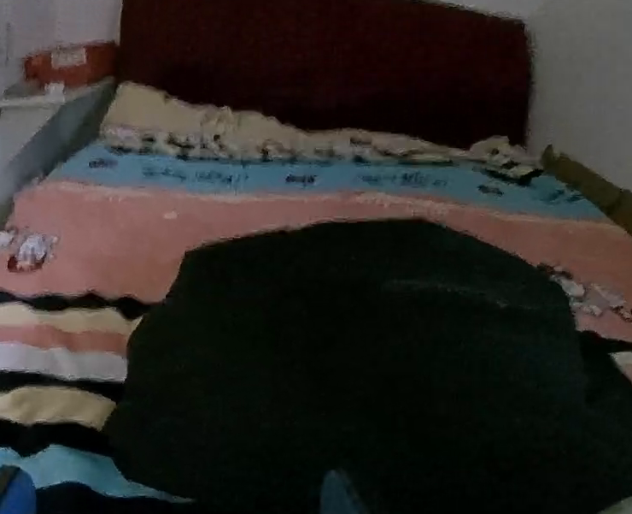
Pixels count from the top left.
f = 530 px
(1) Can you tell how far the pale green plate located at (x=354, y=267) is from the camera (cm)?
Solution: The camera can't see the pale green plate from here.
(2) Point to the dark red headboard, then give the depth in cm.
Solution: (x=324, y=58), 168.8cm
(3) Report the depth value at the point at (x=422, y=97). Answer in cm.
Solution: Maybe 177.5cm.
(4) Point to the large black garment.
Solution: (x=383, y=366)
